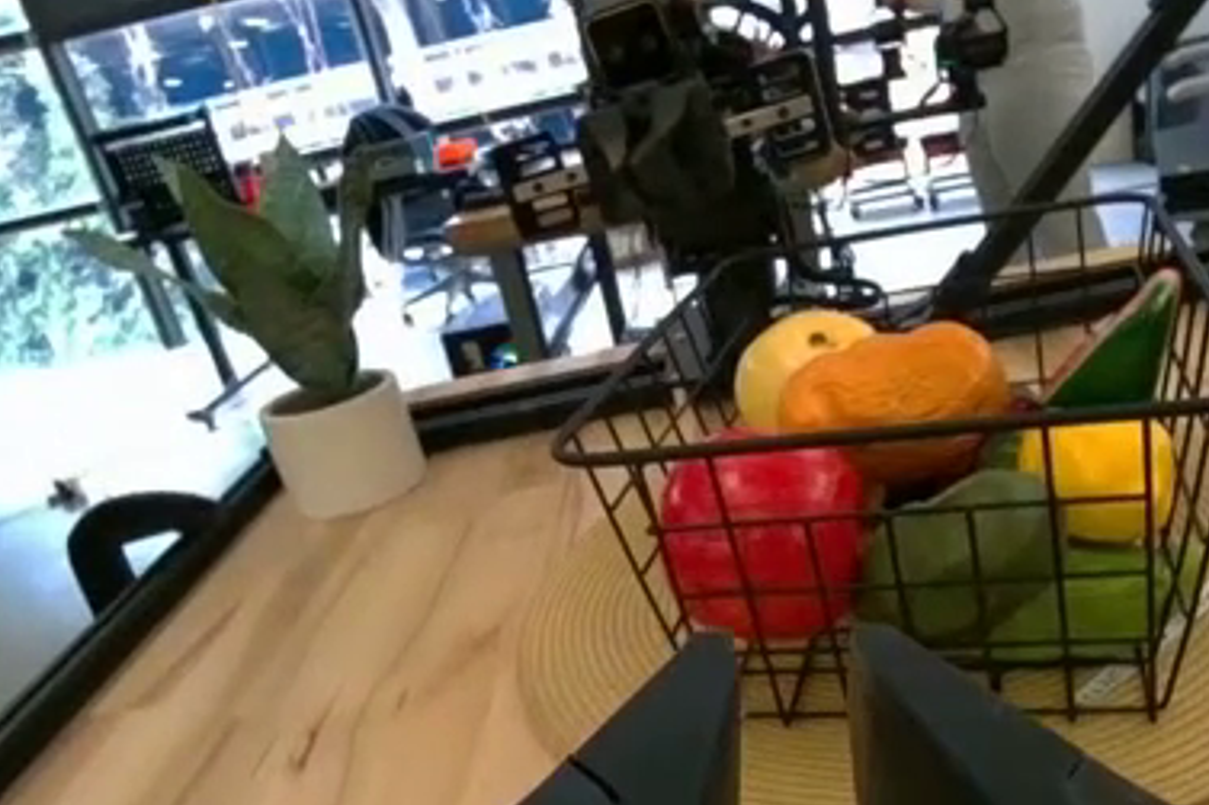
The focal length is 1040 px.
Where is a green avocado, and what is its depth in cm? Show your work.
Location: (944, 598)
Opposite edges: (867, 558), (1050, 558)
Size in pixels = 1050 - 867 = 183 px
True size ≈ 6.0 cm
Depth = focal length * true size / size in pixels = 1040 * 6.0 / 183 = 34.1 cm
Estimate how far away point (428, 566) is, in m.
0.59
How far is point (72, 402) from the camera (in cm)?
470.9
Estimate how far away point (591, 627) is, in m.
0.49
